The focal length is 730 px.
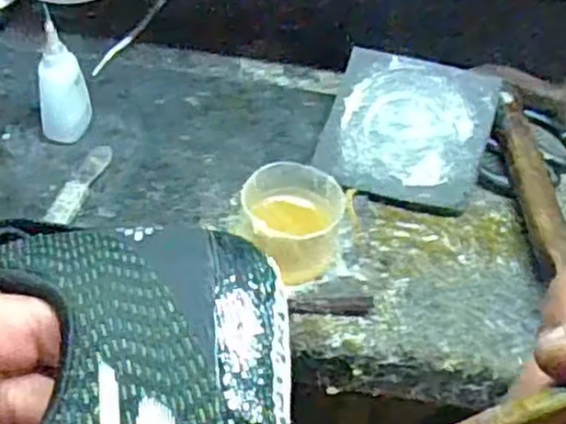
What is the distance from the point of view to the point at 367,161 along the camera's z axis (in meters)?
0.550

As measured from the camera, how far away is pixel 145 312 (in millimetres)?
176

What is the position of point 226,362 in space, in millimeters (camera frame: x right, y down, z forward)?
(-13, 36, 173)

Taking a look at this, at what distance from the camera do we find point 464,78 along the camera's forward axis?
56.5cm

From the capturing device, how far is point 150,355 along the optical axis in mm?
169

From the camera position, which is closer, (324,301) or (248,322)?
(248,322)

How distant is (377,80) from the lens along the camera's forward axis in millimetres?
569

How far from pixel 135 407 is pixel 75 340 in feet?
0.069

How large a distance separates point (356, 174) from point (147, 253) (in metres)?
0.372

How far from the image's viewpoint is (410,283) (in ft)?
1.650

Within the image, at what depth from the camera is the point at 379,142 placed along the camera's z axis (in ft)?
1.820

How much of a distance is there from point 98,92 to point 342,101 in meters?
0.202

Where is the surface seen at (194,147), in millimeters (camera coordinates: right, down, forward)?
(-69, -51, 567)

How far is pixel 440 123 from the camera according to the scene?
553 mm

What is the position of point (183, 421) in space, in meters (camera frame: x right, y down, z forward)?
(-0.022, 0.047, 0.163)

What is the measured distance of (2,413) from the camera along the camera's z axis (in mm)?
175

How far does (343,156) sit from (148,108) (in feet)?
0.550

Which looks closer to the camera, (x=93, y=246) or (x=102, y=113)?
(x=93, y=246)

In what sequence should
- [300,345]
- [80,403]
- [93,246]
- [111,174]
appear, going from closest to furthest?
1. [80,403]
2. [93,246]
3. [300,345]
4. [111,174]

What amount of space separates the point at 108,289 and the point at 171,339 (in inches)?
0.81

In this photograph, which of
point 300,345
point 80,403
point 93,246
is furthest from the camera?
point 300,345

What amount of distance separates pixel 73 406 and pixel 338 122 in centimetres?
42.7

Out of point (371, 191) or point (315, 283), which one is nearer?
point (315, 283)
